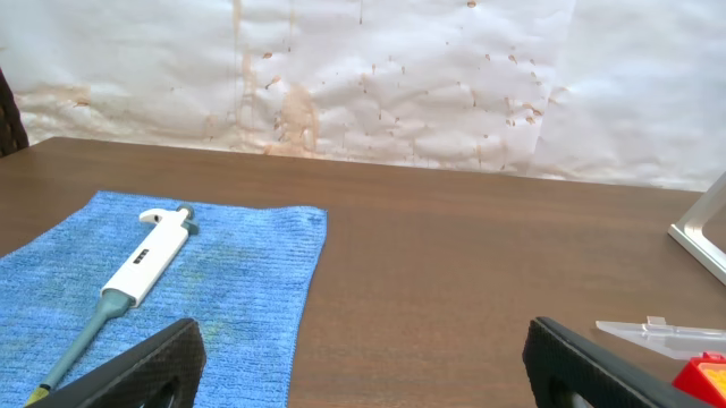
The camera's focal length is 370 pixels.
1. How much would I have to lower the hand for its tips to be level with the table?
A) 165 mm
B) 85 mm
A)
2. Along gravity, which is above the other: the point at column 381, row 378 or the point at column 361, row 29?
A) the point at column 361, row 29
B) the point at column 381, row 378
A)
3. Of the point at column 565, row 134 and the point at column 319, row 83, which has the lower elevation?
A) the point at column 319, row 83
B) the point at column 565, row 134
B)
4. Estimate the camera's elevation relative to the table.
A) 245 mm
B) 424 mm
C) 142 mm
A)
